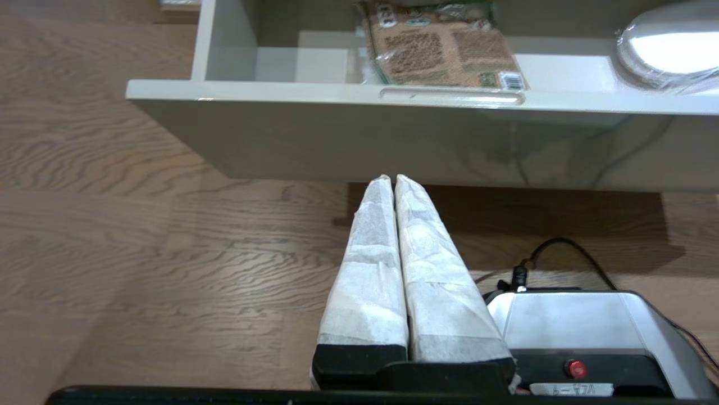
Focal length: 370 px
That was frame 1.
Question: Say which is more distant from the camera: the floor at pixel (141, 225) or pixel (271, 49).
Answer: floor at pixel (141, 225)

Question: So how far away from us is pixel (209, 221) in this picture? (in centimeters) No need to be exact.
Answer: 92

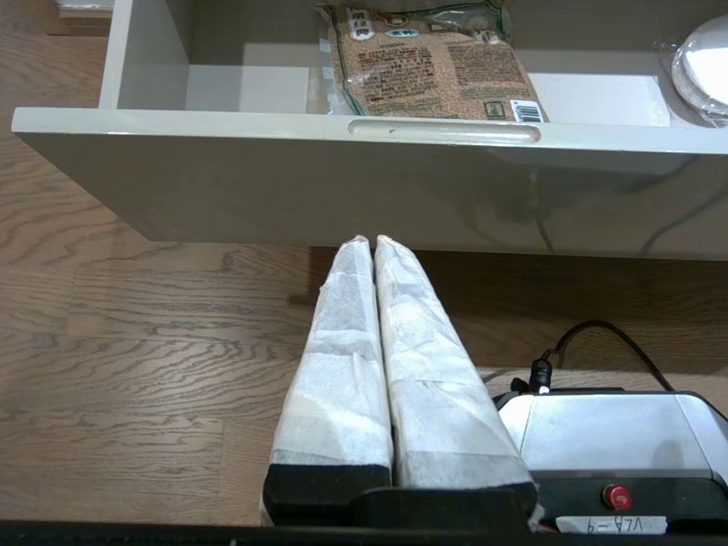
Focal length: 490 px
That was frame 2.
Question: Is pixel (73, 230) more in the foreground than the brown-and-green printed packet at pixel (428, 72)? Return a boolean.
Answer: false

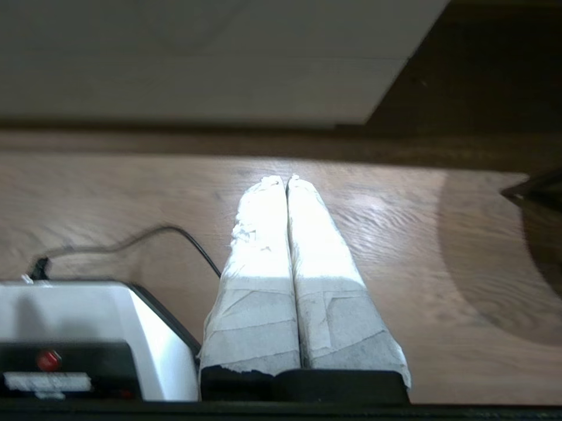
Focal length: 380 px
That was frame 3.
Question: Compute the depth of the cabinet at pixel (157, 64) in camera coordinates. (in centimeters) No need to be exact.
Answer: 60

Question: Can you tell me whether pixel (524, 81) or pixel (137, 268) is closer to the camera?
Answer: pixel (137, 268)

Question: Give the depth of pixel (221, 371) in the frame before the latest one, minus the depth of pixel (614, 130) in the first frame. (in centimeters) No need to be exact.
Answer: 53

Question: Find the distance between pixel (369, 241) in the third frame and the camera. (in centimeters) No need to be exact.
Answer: 89

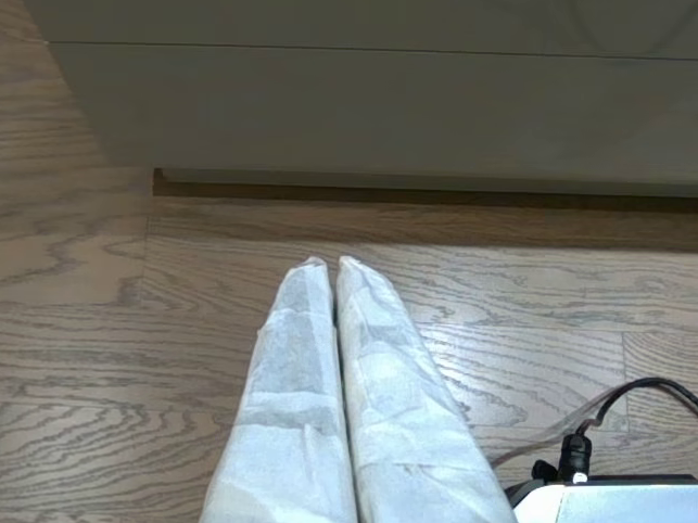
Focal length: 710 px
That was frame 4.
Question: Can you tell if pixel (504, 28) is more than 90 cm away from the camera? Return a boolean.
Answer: false

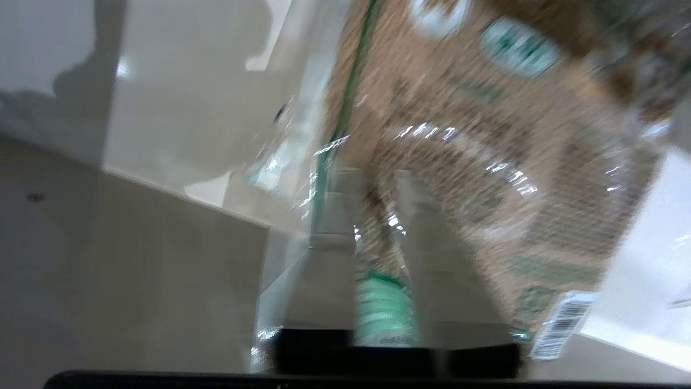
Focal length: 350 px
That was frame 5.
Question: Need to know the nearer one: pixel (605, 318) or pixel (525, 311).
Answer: pixel (525, 311)

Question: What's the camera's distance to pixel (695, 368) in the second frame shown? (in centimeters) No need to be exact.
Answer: 93

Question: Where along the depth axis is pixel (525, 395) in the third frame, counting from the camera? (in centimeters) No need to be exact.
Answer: 85

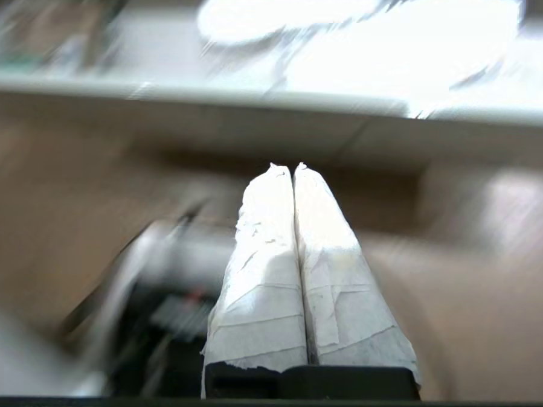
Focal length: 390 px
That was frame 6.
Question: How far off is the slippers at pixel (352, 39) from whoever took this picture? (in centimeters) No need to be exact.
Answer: 53

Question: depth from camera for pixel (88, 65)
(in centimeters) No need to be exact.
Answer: 60

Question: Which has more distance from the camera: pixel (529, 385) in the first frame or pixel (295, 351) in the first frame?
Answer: pixel (295, 351) in the first frame

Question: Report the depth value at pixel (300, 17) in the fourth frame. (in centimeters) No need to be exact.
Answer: 61

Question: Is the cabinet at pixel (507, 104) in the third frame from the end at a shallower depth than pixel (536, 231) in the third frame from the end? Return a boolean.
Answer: true

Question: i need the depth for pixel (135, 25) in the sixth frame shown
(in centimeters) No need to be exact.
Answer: 65

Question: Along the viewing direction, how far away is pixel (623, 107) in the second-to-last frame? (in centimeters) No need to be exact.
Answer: 19

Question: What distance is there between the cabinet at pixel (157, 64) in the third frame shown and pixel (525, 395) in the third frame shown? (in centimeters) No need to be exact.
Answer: 100

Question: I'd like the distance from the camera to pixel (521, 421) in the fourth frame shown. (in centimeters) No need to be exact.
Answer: 91

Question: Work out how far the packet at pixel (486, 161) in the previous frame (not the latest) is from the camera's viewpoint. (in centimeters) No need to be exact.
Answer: 19

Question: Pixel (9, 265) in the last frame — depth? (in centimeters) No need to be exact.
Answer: 116

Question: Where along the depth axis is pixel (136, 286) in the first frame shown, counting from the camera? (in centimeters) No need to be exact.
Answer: 89

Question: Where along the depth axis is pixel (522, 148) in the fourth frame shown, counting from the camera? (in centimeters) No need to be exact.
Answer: 84

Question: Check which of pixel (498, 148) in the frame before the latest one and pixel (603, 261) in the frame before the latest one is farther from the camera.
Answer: pixel (603, 261) in the frame before the latest one

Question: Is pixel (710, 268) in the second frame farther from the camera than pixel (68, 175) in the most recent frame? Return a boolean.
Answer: false

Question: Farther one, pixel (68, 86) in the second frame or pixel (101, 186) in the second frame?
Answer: pixel (68, 86) in the second frame

